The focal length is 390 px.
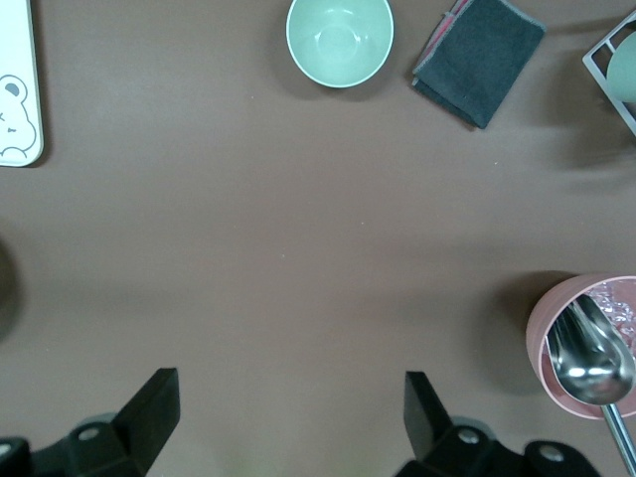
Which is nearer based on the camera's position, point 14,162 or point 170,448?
point 14,162

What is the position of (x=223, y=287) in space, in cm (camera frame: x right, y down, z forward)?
(-13.8, 6.7, 54.4)

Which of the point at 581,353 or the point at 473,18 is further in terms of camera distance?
the point at 581,353

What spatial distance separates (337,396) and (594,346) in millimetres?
361

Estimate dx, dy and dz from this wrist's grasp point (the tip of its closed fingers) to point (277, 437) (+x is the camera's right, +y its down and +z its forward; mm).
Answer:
(-56, 251, 437)

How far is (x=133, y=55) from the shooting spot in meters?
0.48

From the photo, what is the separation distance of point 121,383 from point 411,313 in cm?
44.6

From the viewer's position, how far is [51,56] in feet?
1.56

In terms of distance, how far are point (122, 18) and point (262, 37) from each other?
0.564 feet

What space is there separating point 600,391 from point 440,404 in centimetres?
51.6

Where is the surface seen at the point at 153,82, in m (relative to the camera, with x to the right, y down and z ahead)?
(-0.211, -0.199, 0.483)

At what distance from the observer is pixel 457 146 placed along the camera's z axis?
0.51 metres

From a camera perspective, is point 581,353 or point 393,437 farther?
point 393,437

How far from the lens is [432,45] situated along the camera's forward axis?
1.537ft

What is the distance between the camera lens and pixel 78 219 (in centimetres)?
51.9

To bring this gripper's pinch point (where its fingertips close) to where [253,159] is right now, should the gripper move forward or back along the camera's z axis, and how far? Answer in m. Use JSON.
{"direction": "forward", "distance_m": 0.343}

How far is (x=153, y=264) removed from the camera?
0.54 meters

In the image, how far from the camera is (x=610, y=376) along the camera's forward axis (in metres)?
0.50

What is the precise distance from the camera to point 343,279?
1.790 feet

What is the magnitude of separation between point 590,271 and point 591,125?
205 millimetres

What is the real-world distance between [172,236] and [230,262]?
86mm

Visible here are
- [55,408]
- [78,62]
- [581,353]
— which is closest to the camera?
[78,62]

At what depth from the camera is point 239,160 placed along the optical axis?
507 millimetres

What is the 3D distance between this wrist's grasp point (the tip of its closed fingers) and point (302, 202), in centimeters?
37.4

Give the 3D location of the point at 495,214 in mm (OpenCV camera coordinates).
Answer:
(242, -36, 529)

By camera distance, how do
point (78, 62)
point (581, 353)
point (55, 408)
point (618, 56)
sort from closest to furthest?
point (618, 56)
point (78, 62)
point (581, 353)
point (55, 408)

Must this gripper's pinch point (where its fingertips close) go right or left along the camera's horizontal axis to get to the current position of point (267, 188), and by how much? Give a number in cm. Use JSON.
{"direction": "left", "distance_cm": 6.0}
